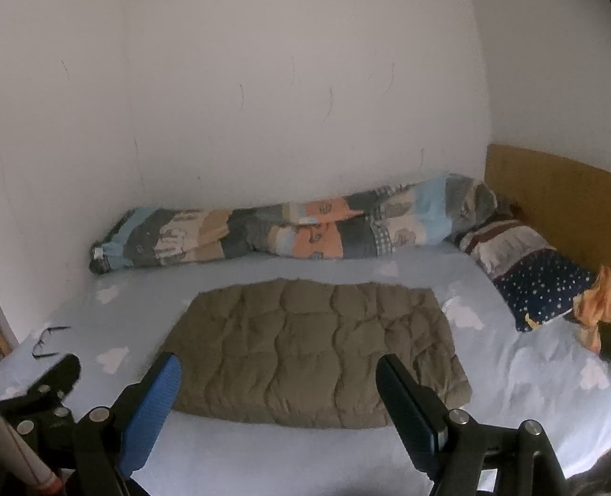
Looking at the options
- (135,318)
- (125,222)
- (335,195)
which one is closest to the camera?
(135,318)

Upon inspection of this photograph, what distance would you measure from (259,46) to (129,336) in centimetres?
135.7

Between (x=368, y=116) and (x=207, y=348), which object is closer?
(x=207, y=348)

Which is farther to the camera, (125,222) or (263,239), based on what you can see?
(125,222)

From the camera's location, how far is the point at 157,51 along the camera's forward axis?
1.127m

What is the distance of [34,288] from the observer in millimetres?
670

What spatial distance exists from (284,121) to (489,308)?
116.8 centimetres

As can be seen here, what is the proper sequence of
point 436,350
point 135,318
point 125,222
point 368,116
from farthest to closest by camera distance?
point 368,116, point 125,222, point 135,318, point 436,350

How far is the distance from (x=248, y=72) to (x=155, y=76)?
51.6 centimetres

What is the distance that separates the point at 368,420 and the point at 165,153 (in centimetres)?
152.1

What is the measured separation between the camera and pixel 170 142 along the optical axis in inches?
52.98

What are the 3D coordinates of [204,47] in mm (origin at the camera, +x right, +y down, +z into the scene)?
(-473, -1039, 1139)

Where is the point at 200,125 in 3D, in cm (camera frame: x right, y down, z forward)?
(-51.7, -63.7, 131.6)

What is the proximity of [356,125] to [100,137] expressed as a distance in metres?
1.234

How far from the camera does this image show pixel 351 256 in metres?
0.981

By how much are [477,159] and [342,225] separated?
949 mm

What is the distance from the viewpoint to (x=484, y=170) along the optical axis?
1346 mm

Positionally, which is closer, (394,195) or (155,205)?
(394,195)

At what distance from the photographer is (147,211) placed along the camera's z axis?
126.8cm

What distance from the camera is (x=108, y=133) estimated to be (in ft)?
3.642

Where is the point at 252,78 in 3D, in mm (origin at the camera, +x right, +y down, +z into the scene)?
(-234, -839, 1222)

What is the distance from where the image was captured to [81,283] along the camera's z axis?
93.2 centimetres

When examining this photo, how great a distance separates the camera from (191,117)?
4.257 ft
